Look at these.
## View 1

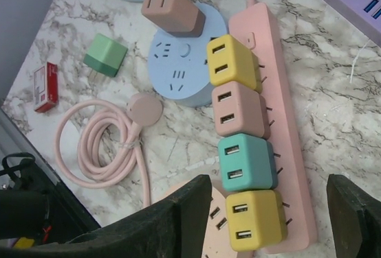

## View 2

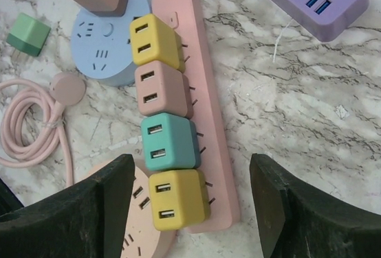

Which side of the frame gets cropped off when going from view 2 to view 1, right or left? right
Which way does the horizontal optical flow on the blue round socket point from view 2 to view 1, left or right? right
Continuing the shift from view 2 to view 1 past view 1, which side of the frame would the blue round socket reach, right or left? right
